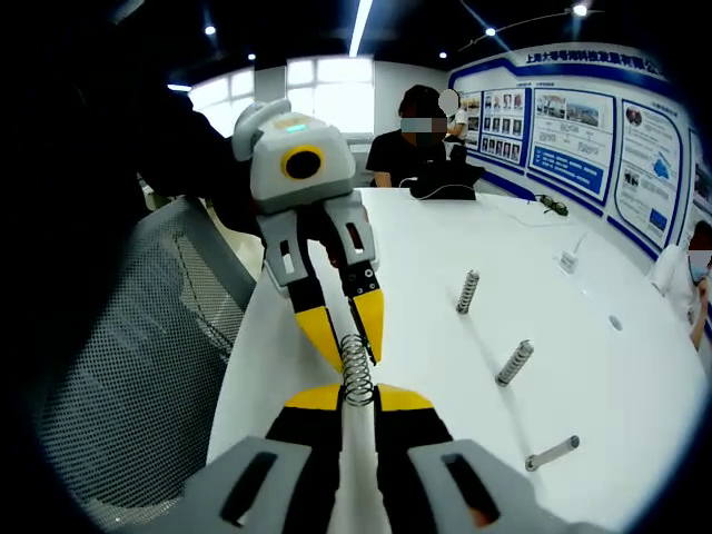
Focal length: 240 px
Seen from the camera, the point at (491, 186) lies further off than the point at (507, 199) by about 2.15 m.
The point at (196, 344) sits 0.20 m from the camera.
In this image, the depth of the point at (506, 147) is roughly 2.34 m.
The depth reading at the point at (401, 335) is 0.24 m.
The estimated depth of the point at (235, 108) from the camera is 3.36 m.
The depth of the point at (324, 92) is 3.48 m.
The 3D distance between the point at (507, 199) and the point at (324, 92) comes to 4.39 m.
